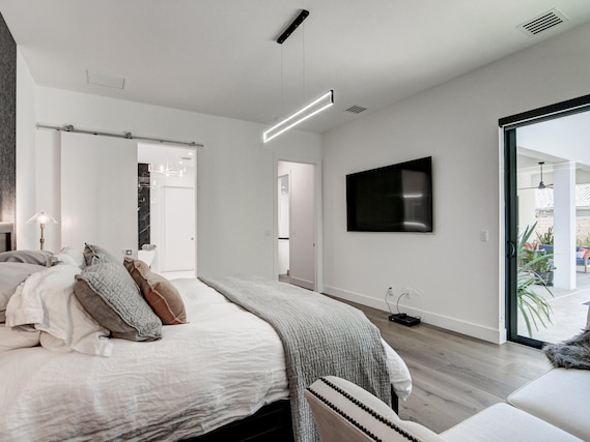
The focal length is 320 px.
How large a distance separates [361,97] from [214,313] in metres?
3.29

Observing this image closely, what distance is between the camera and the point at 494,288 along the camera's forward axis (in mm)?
3129

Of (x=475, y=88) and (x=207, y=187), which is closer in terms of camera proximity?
(x=475, y=88)

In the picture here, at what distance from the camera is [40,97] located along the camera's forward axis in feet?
12.2

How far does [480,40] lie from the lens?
273cm

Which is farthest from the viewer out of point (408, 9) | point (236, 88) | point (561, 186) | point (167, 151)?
point (167, 151)

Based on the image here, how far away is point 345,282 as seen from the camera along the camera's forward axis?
5118 mm

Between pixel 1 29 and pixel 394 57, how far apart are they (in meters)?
3.24

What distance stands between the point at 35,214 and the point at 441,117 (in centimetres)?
454

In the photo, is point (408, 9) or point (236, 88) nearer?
point (408, 9)

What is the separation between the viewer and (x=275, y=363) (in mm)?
1508

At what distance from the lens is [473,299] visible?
3317 mm

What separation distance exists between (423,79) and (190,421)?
12.3 feet

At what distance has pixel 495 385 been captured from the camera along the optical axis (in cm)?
228

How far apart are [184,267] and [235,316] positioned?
6742mm

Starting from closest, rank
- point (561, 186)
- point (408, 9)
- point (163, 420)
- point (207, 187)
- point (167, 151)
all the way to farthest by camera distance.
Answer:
point (163, 420) → point (408, 9) → point (561, 186) → point (207, 187) → point (167, 151)

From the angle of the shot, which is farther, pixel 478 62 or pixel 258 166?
pixel 258 166

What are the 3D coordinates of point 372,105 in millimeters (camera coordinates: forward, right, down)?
(4282, 1064, -1582)

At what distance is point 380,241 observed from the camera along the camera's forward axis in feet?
14.7

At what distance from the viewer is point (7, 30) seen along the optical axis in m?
2.63

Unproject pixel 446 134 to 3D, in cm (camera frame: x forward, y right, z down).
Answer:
(359, 175, -100)

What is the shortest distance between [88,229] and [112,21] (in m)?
2.43

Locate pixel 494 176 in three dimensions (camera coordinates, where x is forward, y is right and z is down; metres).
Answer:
(3.13, 2.01, -0.45)
